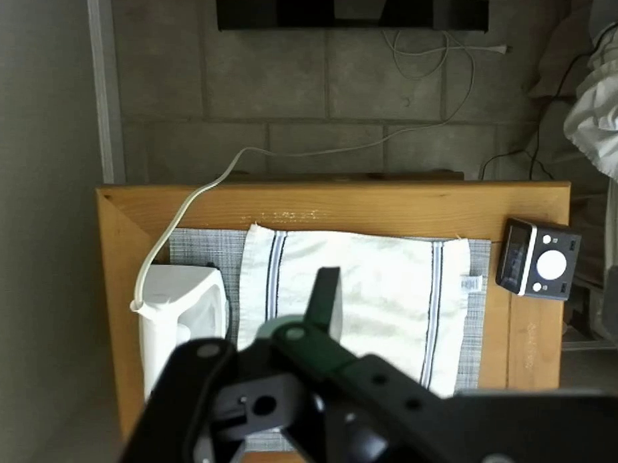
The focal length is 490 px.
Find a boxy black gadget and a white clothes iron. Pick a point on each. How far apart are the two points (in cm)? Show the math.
Boxy black gadget: pixel (566, 239), depth ≈ 64.3 cm
White clothes iron: pixel (184, 285), depth ≈ 60.0 cm
Gap across the image ≈ 48.7 cm
Depth gap = 64.3 - 60.0 = 4.3 cm
Total distance = √(gap across the image² + depth gap²) = √(48.7² + 4.3²) = 48.9 cm
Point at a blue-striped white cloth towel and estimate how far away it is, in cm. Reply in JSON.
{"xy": [385, 303], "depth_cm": 69.5}
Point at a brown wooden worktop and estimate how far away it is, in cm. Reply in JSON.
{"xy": [366, 205], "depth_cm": 67.4}
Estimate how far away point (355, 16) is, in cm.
120.3
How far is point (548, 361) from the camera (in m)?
0.740
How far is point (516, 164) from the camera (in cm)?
140.8
